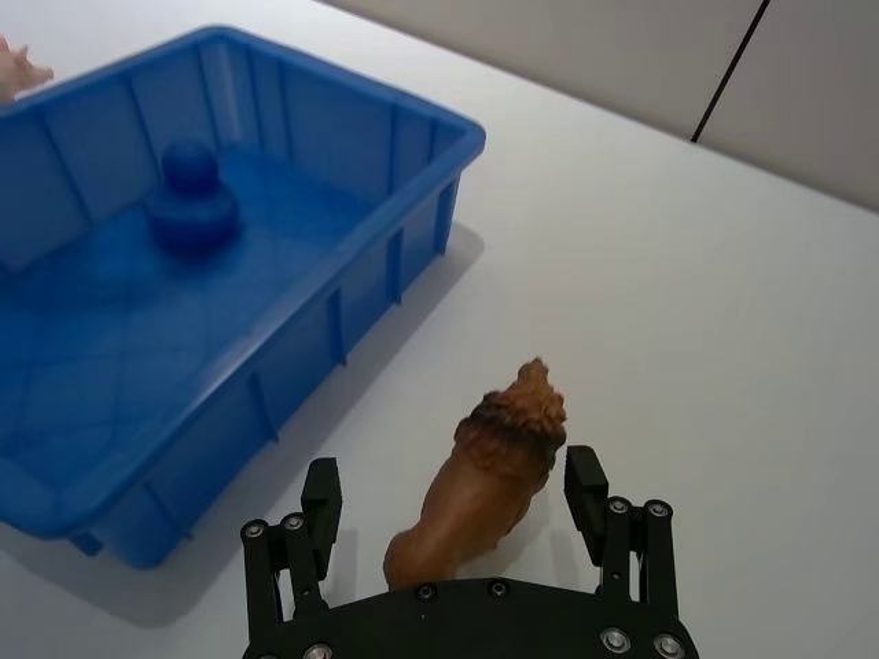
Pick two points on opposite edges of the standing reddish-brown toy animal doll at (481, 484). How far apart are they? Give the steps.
Physical size ≈ 3.1 cm
Opposite edges: (445, 463), (527, 510)
Apparent size = √((527 - 445)² + (510 - 463)²) = 95 px
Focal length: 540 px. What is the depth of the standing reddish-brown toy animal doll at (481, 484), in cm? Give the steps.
Distance from the camera = focal length × physical size / apparent size = 540 × 3.1 / 95 = 17.6 cm
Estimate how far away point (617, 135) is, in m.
0.42
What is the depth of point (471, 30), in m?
0.48
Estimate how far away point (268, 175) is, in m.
0.33
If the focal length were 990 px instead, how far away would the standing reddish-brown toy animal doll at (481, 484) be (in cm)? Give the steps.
Distance from the camera = focal length × physical size / apparent size = 990 × 3.1 / 95 = 32.3 cm
